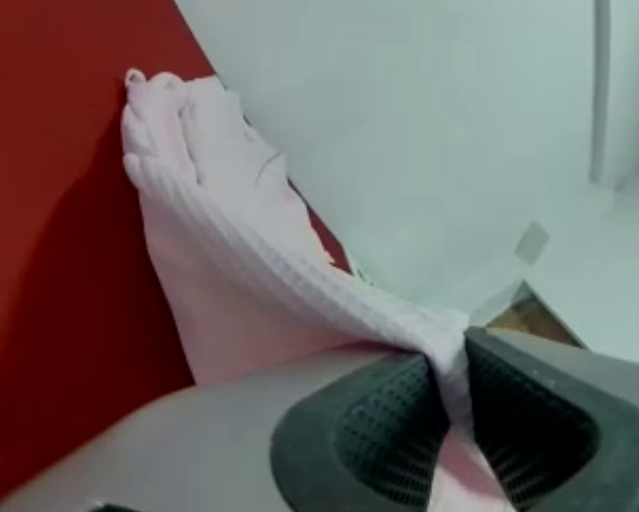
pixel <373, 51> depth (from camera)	76.3 cm
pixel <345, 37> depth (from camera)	72.7 cm
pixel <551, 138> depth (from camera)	108.0 cm
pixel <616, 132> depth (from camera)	104.3 cm
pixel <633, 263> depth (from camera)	113.8 cm
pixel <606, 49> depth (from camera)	74.5 cm
